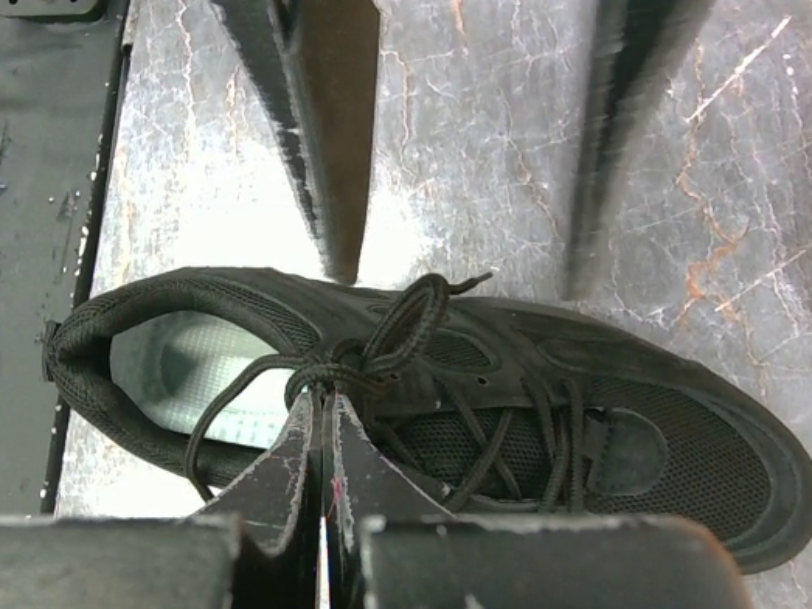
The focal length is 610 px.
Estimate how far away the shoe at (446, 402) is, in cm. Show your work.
Physical size ≈ 25.5 cm
Edge pixels: (45, 347), (804, 451)
Apparent size = √((804 - 45)² + (451 - 347)²) = 766 px
Distance = focal length · physical size / apparent size = 610 · 25.5 / 766 = 20.3 cm
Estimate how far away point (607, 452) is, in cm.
20.0
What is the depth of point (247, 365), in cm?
23.7
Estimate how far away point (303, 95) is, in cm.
10.4
